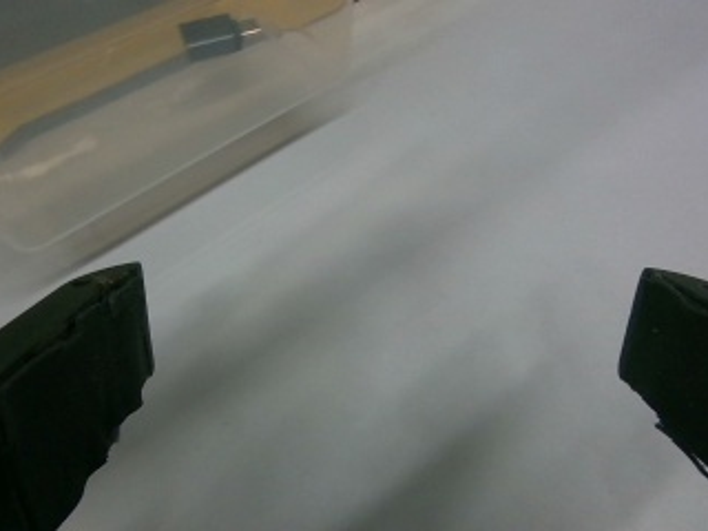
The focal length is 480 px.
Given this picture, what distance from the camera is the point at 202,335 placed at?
140mm

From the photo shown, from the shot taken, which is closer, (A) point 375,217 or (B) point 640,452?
(B) point 640,452

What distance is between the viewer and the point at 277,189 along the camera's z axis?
16.8 centimetres

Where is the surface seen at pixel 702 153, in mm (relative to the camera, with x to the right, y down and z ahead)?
(129, -41, 180)

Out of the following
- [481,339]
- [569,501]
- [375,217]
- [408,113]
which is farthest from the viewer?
[408,113]

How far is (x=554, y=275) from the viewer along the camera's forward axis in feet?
0.50

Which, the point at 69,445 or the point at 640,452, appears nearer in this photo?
the point at 69,445

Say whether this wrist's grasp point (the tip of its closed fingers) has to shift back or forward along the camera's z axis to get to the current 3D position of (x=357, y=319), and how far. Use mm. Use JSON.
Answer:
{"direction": "forward", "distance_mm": 30}

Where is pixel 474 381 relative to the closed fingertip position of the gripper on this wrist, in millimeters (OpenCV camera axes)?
(27, 25, 21)

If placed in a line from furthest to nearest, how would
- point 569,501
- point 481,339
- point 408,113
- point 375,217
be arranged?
1. point 408,113
2. point 375,217
3. point 481,339
4. point 569,501

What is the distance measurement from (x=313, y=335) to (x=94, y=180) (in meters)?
0.10

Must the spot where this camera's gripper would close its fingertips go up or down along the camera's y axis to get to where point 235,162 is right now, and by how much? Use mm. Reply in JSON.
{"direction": "up", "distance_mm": 45}

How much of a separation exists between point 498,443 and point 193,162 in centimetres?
13.6

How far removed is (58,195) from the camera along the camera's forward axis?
0.538 feet

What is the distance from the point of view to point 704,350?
72 mm

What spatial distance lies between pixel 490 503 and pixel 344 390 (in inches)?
1.81

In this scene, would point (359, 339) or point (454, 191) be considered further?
point (454, 191)

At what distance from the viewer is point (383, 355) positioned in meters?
0.14

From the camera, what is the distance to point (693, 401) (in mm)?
74

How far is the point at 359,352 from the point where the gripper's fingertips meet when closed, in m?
0.03

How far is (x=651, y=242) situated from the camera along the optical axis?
16.0 cm

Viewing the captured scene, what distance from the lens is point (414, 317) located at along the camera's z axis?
14.4cm

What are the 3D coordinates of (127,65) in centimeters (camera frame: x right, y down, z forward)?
(-8.7, -7.7, 18.0)

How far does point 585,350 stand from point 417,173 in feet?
0.26

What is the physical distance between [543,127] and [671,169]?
4.7 cm

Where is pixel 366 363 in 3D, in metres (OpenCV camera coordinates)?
(0.003, 0.028, 0.137)

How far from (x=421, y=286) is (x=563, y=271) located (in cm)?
4.6
